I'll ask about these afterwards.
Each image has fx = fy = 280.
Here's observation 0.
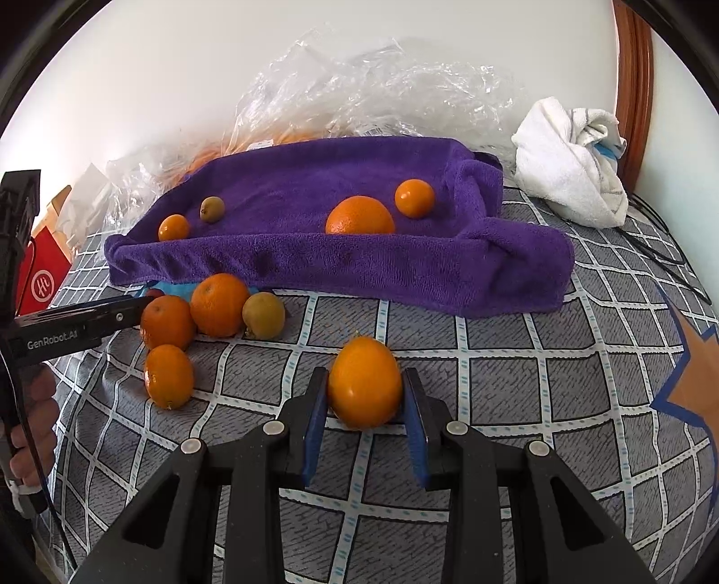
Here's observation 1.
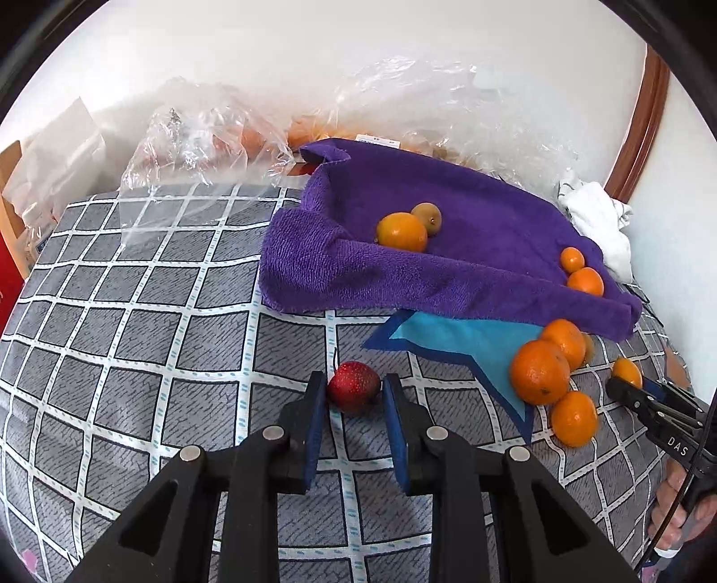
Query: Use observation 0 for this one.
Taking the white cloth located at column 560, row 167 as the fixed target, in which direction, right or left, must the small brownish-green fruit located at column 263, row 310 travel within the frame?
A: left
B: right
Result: B
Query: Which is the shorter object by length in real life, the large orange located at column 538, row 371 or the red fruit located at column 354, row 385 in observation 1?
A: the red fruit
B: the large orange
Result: A
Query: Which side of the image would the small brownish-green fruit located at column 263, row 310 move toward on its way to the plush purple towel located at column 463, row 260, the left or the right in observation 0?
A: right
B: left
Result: A
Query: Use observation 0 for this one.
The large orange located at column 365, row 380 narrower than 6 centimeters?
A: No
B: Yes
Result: B
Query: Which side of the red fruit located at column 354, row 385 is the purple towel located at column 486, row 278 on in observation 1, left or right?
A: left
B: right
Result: B
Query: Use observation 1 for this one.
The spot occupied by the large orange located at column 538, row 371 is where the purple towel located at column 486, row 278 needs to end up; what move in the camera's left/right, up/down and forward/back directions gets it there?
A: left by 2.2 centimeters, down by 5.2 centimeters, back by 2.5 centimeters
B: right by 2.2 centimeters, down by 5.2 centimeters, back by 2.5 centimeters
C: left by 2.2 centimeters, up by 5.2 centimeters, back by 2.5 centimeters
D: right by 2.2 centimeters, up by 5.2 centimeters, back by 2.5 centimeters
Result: B
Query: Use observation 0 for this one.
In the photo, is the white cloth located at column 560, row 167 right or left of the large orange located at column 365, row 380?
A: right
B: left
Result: A
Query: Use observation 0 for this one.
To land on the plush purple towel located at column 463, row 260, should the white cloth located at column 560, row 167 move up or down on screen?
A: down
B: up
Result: A
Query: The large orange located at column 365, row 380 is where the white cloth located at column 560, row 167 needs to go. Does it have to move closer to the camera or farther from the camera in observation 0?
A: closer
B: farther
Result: A
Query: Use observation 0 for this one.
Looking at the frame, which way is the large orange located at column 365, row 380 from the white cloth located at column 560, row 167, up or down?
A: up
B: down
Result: B
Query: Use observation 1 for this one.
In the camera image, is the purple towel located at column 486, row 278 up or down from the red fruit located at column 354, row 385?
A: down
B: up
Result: B
